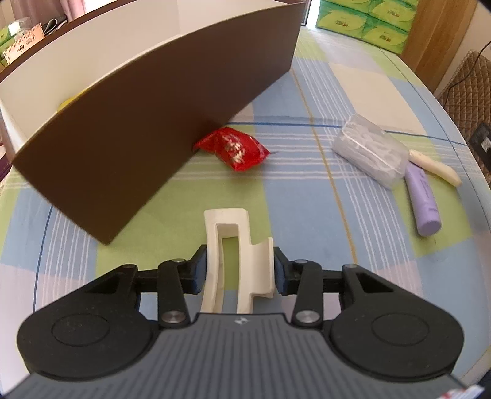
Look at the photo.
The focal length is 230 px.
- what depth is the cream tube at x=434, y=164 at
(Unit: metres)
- Estimated at 0.221 metres.
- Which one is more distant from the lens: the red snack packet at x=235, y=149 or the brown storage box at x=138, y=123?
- That's the red snack packet.
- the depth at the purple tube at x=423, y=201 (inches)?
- I'd estimate 7.0 inches.
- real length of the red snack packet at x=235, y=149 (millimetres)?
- I make the red snack packet at x=235, y=149 about 56 millimetres.
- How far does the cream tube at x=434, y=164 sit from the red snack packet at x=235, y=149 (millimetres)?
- 265 millimetres
